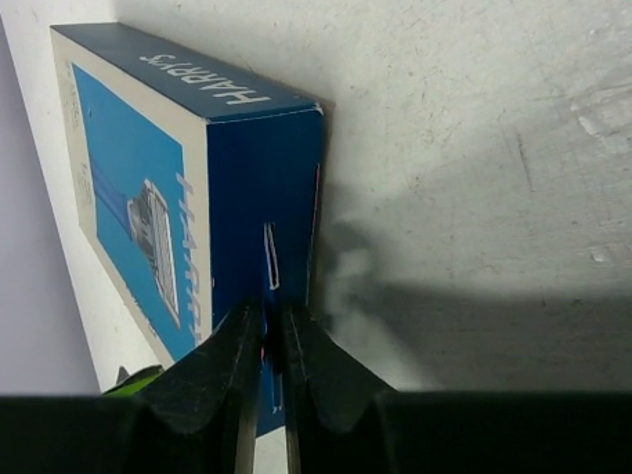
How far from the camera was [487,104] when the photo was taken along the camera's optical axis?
0.106 metres

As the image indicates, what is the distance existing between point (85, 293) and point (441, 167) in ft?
1.702

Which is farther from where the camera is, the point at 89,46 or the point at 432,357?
the point at 89,46

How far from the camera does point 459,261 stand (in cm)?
12.1

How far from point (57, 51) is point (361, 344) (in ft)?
0.669

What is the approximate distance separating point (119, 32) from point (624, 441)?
0.256 m

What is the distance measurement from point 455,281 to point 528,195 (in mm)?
28

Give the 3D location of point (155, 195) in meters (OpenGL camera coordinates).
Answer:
(-0.051, 0.013, -0.169)

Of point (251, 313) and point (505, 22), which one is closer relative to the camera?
point (505, 22)

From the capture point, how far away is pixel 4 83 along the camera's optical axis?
645mm

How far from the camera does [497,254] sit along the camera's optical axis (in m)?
0.113

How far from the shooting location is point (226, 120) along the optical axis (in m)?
0.127

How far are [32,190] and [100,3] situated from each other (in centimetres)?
43.5

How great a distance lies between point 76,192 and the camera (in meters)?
0.296

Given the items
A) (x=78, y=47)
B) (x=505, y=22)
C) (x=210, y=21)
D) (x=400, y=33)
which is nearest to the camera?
(x=505, y=22)

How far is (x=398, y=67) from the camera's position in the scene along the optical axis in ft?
0.402

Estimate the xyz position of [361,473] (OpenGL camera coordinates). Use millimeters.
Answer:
(3, -17, -39)

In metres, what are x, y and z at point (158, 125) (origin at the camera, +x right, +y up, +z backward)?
(-0.045, 0.032, -0.151)

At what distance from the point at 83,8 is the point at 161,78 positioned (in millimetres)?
206

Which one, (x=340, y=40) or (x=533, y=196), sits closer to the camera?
(x=533, y=196)

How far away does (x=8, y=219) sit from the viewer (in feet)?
2.069

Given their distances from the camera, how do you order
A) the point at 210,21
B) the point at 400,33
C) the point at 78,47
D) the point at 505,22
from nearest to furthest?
1. the point at 505,22
2. the point at 400,33
3. the point at 210,21
4. the point at 78,47

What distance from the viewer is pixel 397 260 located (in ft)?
0.454
